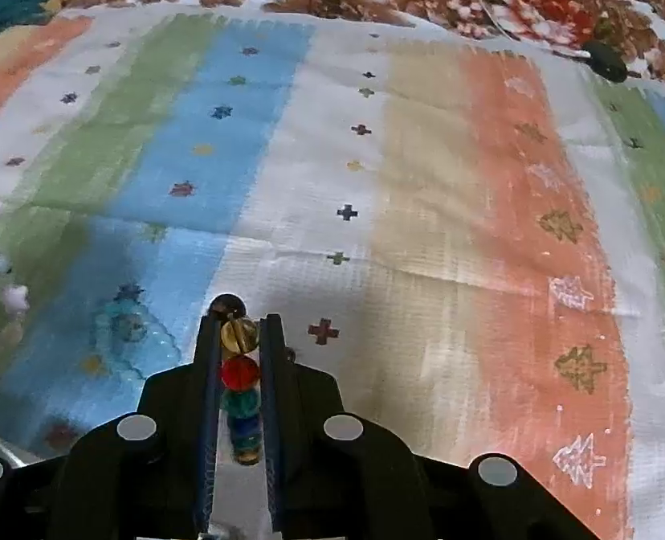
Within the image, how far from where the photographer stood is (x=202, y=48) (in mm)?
549

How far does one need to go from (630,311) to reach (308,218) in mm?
278

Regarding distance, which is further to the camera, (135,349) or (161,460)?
(135,349)

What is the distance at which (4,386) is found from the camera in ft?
0.890

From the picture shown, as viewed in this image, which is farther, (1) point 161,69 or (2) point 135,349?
(1) point 161,69

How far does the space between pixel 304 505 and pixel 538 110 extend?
0.552 m

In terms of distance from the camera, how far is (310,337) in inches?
12.65

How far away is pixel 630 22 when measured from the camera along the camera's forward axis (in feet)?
2.091

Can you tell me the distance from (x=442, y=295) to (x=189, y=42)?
1.479ft

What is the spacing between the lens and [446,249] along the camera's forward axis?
1.230 ft

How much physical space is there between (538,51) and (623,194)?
0.282 meters

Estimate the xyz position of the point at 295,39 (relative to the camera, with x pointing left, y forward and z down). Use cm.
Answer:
(3.9, 57.4, -28.8)

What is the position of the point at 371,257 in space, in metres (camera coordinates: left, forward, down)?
(-0.029, 0.364, -0.009)

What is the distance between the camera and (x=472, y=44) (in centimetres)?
60.2

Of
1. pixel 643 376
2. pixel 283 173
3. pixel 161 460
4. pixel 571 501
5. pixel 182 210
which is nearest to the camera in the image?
pixel 161 460

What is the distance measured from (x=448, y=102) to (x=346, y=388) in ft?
1.137

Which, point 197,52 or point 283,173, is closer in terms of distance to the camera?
point 283,173

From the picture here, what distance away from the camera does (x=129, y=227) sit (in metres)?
0.369

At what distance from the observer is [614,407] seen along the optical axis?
0.300 m

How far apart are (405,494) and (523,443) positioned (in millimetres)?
254

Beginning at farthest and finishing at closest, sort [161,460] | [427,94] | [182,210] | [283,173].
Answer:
[427,94]
[283,173]
[182,210]
[161,460]

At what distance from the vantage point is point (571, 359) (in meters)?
0.323

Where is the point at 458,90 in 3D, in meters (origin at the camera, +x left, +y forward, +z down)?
(-0.149, 0.526, -0.198)
